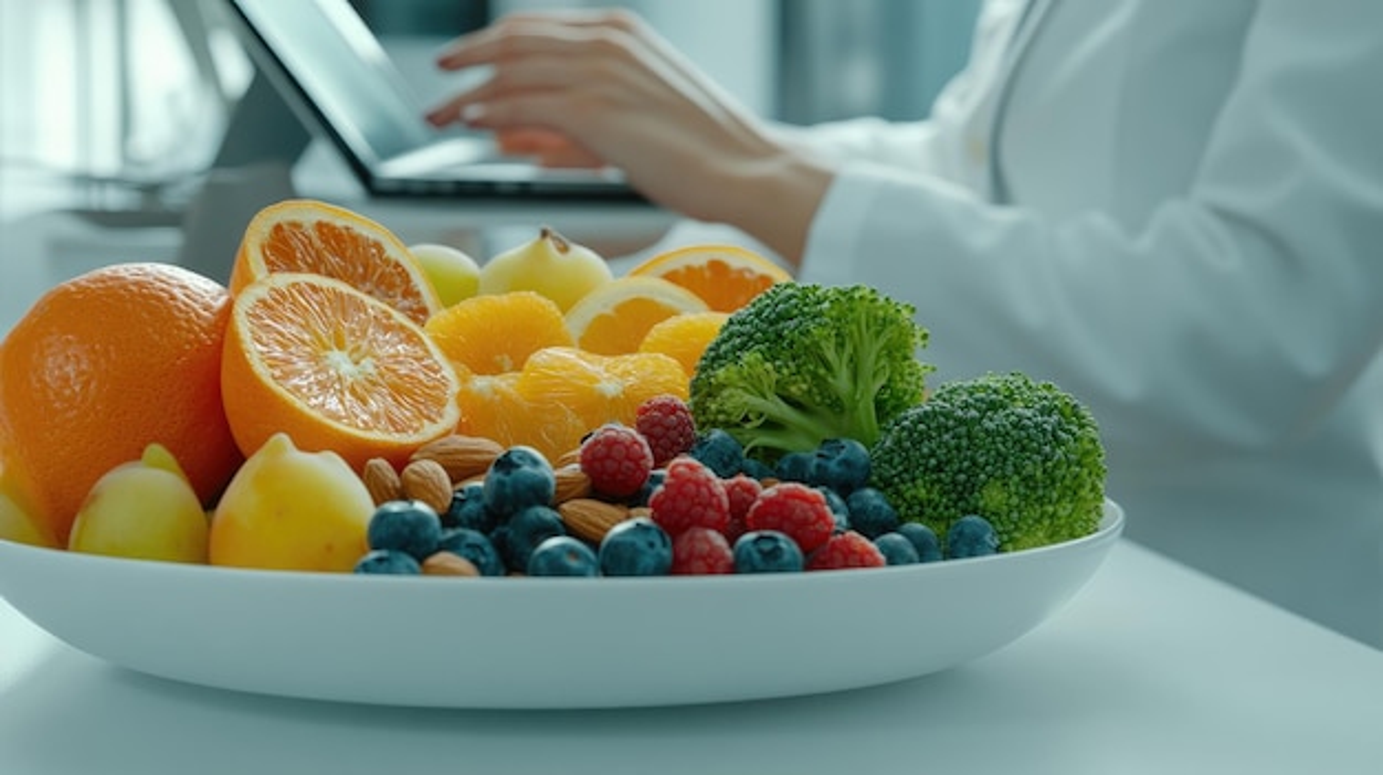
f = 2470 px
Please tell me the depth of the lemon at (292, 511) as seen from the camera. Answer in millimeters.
651
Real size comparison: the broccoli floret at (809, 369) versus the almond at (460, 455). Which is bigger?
broccoli floret
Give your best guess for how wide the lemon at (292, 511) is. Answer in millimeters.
42
